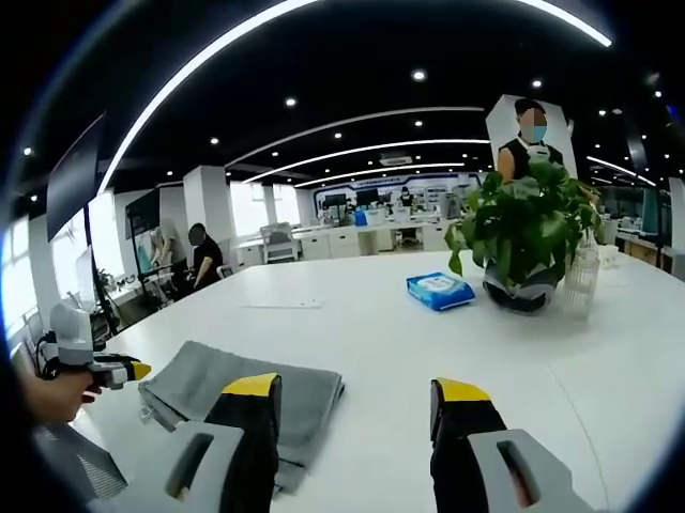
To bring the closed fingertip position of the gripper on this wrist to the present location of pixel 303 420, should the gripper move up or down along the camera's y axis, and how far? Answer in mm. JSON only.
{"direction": "down", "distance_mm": 114}

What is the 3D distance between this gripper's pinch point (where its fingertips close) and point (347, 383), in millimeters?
189

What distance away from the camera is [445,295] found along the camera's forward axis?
0.454 metres

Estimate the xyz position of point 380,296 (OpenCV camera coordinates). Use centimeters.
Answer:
(7.4, 6.2, 58.6)

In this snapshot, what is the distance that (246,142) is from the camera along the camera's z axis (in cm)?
328.4

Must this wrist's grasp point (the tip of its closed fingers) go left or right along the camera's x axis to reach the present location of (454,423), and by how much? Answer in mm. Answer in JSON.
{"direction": "right", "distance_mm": 26}

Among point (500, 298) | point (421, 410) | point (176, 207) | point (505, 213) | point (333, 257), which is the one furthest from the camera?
point (176, 207)

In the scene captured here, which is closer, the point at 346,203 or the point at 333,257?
the point at 333,257

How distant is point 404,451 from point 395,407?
2.60 inches

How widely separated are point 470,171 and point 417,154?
4.556ft

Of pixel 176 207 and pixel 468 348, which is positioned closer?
pixel 468 348

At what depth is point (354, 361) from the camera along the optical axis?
336 millimetres

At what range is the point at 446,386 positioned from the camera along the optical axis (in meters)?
0.088

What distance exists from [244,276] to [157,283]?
139.7 cm

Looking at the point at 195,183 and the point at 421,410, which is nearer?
the point at 421,410

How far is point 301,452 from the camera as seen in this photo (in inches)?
6.78

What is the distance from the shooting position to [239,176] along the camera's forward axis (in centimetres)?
459.7

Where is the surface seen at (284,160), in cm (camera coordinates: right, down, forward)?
(-162.2, -267.9, 474.0)

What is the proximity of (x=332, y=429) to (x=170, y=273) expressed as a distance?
2439mm

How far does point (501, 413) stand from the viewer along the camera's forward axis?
17.6 centimetres

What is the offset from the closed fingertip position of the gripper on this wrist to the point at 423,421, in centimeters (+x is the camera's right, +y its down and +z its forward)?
(6.7, 10.8, 7.3)

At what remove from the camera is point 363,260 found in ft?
3.412

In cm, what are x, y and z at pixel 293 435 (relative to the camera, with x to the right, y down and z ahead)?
(-6.3, 17.7, 19.3)

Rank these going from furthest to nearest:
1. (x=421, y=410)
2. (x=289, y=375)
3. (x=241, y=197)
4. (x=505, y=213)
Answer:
(x=241, y=197)
(x=505, y=213)
(x=289, y=375)
(x=421, y=410)

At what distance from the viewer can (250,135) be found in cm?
308.4

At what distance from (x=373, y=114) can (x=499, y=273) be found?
395.1cm

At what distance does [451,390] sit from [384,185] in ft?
18.099
